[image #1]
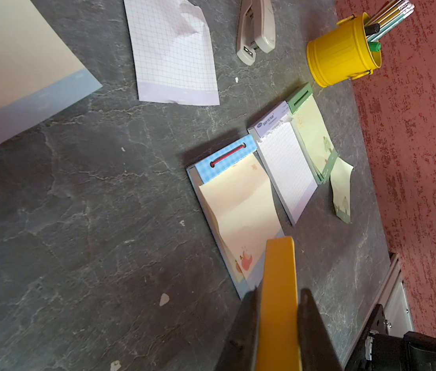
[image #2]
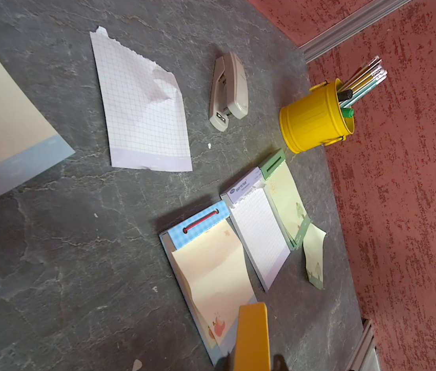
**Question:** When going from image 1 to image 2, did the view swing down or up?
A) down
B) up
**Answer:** B)

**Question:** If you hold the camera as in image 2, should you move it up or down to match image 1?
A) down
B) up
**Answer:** A)

